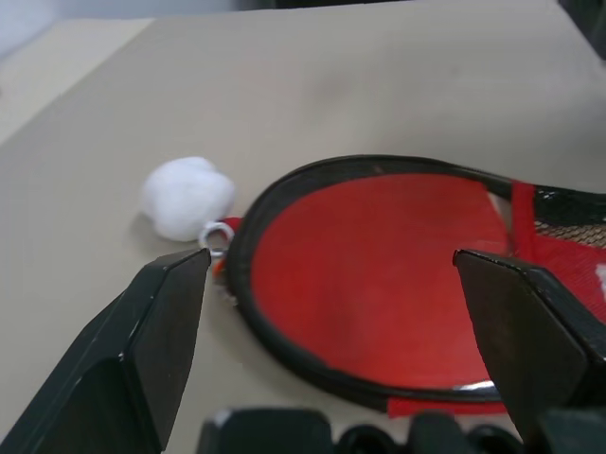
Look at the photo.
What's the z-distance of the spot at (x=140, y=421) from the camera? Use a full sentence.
In this image, the depth of the spot at (x=140, y=421) is roughly 6.3 cm.

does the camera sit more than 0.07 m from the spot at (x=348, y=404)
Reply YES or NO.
YES

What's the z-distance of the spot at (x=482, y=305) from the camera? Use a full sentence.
The depth of the spot at (x=482, y=305) is 8.8 cm.

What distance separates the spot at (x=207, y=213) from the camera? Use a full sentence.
From the viewpoint of this photo, the spot at (x=207, y=213) is 24.5 cm away.

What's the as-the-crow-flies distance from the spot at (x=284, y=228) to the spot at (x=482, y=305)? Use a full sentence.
The spot at (x=284, y=228) and the spot at (x=482, y=305) sit about 15.7 cm from each other.

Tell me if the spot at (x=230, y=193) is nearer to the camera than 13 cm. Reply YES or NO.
NO

